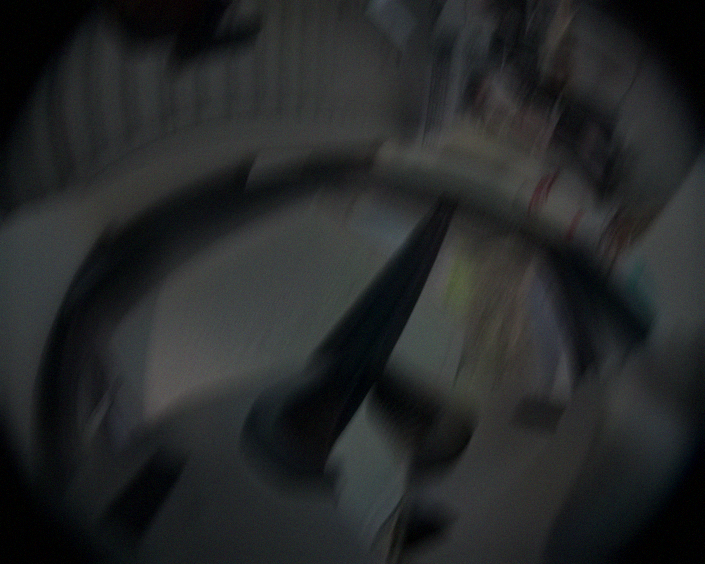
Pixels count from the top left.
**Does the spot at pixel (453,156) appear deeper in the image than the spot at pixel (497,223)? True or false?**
true

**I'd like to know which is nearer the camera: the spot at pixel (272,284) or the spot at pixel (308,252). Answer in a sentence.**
Between the spot at pixel (272,284) and the spot at pixel (308,252), the one that comes first in depth is the spot at pixel (272,284).

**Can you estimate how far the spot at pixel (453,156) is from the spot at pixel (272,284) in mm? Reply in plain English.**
Straight-line distance, the spot at pixel (272,284) to the spot at pixel (453,156): 3060mm.

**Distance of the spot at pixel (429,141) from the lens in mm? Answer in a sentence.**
The spot at pixel (429,141) lies at roughly 2139mm from the camera.

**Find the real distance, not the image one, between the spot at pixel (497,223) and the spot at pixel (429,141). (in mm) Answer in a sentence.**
As the crow flies, the spot at pixel (497,223) to the spot at pixel (429,141) is 2927mm.

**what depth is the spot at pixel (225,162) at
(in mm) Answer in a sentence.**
Looking through the camera, the spot at pixel (225,162) is about 774mm away.

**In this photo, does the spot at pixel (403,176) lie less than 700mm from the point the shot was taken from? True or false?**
true

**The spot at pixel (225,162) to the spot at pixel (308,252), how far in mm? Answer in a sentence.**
The spot at pixel (225,162) and the spot at pixel (308,252) sit about 1011mm from each other.

